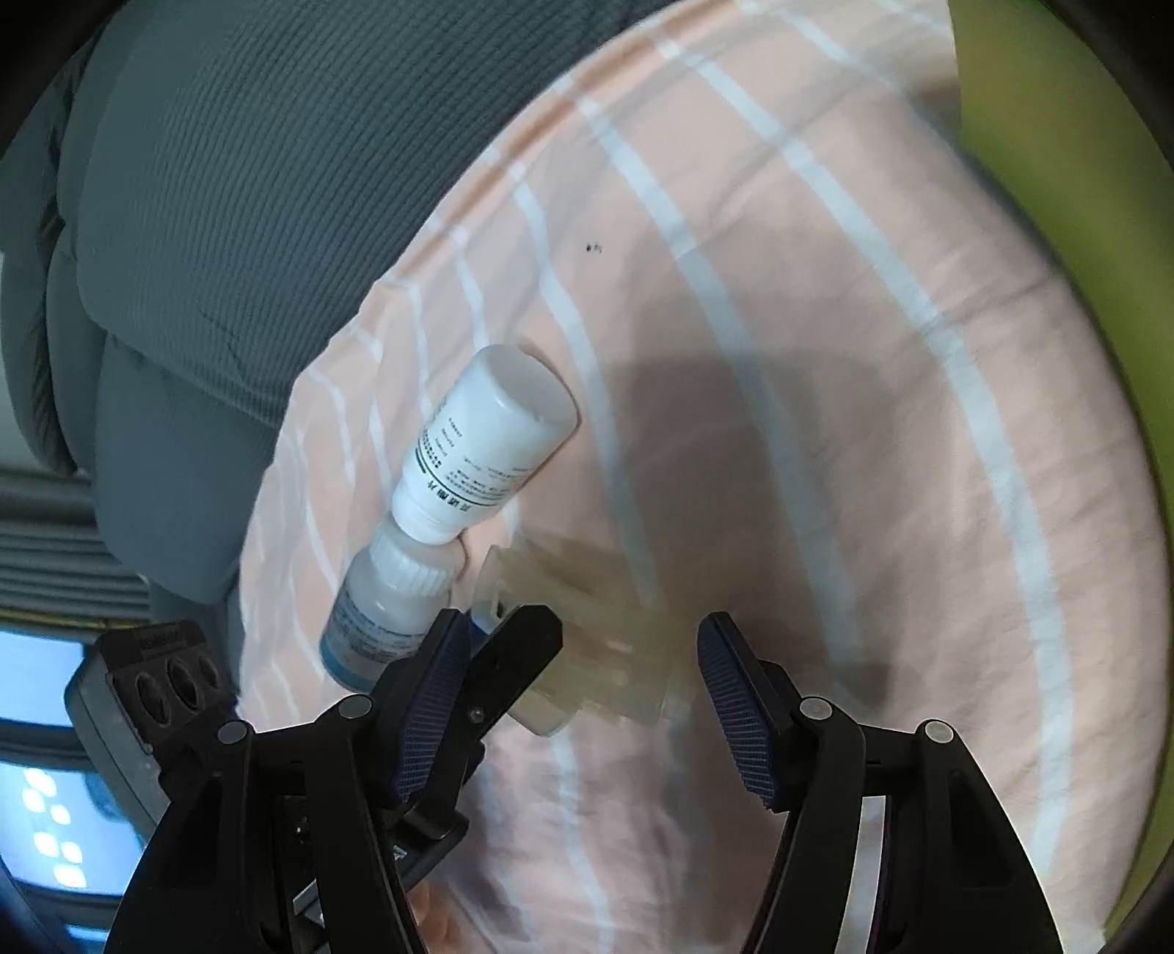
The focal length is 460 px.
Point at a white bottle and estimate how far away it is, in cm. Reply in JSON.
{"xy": [507, 412], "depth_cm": 12.7}
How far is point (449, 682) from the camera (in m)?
0.090
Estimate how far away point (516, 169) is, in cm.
17.8
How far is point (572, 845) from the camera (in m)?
0.131
